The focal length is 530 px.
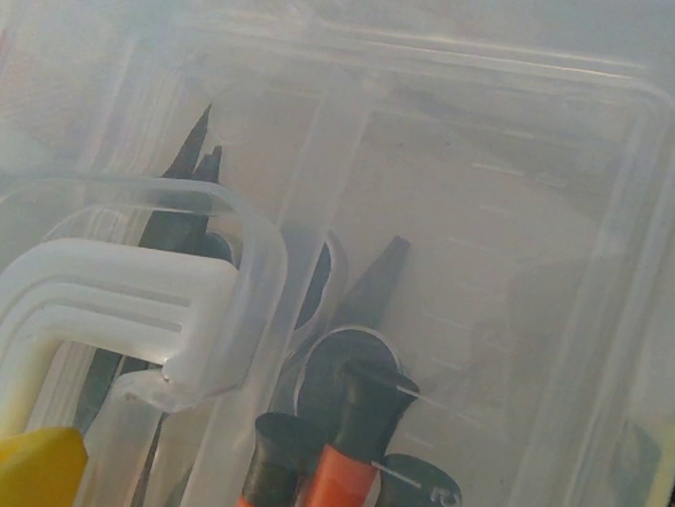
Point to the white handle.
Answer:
[96, 304]

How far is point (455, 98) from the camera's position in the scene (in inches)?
7.97

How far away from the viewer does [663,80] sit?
0.576 feet

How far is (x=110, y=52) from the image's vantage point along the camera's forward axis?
279 millimetres

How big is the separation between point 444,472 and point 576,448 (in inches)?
1.67

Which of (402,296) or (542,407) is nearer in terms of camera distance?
(542,407)

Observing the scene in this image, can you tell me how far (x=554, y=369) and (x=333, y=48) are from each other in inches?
6.16

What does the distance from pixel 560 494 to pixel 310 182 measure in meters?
0.145

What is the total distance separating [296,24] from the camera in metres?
0.237

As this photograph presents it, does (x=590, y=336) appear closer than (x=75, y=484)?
No

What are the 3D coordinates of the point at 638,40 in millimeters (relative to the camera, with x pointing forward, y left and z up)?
(181, -105, 74)

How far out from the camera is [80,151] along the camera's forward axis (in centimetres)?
27.5

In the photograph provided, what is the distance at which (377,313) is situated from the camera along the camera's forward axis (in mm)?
197

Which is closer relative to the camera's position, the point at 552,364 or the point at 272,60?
the point at 552,364

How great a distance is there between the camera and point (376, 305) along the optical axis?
198mm

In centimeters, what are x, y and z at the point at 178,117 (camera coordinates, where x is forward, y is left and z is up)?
(25.4, 7.6, 6.6)

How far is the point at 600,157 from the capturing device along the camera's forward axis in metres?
0.179

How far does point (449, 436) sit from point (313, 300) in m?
0.070
